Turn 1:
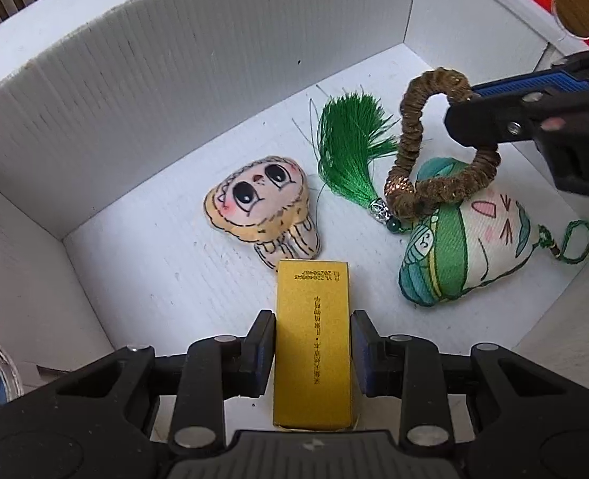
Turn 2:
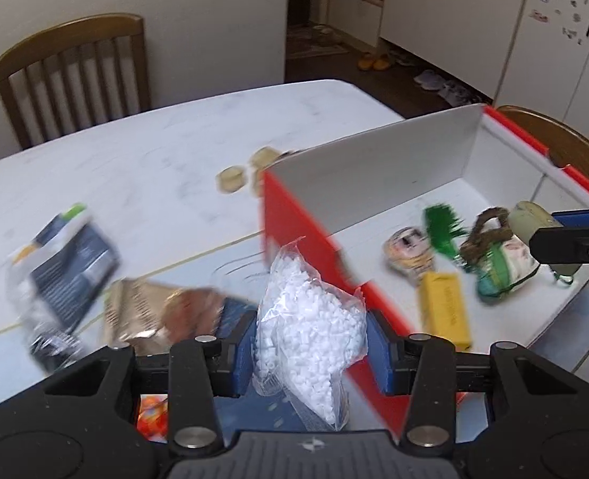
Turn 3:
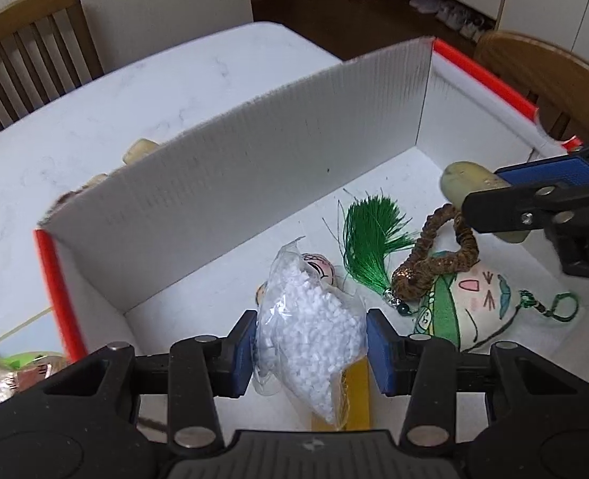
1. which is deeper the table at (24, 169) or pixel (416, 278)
the table at (24, 169)
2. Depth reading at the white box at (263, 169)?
0.246 m
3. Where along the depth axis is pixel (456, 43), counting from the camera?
1.758 m
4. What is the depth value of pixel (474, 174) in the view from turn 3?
0.166 m
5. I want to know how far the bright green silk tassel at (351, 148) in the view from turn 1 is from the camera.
0.224 m
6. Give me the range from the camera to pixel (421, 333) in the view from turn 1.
0.186 m
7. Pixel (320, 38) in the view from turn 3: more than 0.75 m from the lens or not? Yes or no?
yes
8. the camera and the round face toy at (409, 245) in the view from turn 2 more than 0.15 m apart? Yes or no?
yes
